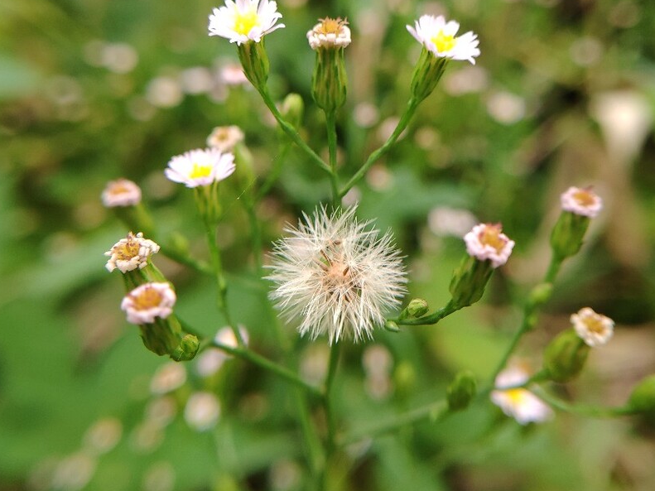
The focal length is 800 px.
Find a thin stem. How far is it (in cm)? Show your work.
Location: (267, 366)
Edges: (182, 324), (322, 392)
Apparent span = sqrt((322 - 182)^2 + (392 - 324)^2) = 156 px
True span: about 1.6 cm
Distance from the camera = focal length * true span / apparent span = 800 * 1.6 / 156 = 8.2 cm
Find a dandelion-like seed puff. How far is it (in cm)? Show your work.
Location: (336, 276)
Edges: (272, 252), (401, 298)
Apparent span = sqrt((401 - 272)^2 + (298 - 252)^2) = 137 px
True span: about 1.4 cm
Distance from the camera = focal length * true span / apparent span = 800 * 1.4 / 137 = 8.2 cm
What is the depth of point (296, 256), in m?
0.083
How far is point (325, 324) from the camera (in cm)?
7.8
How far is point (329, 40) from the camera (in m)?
0.080
